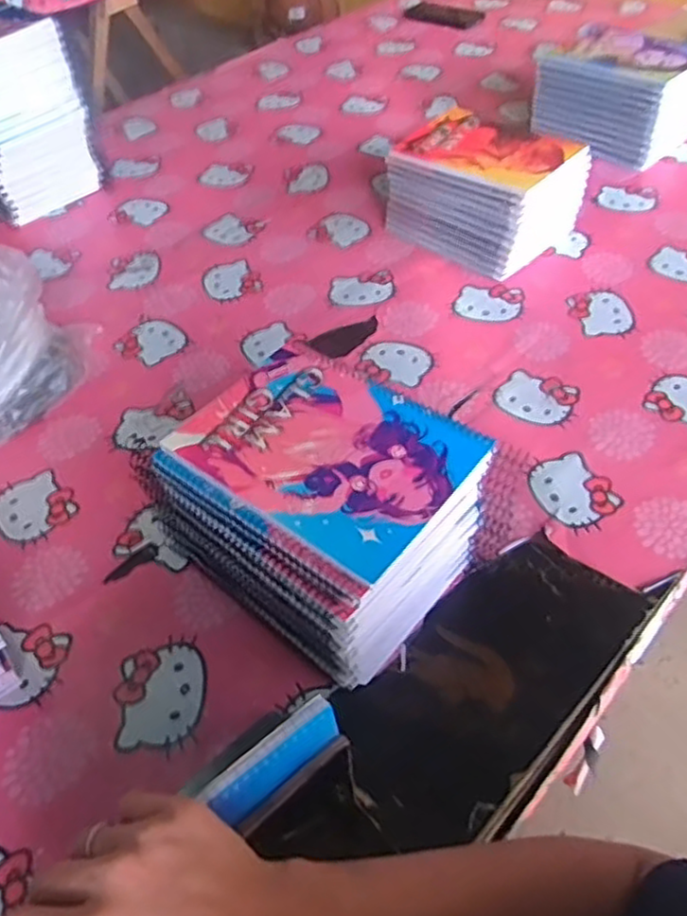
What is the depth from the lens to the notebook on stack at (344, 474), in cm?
50.3
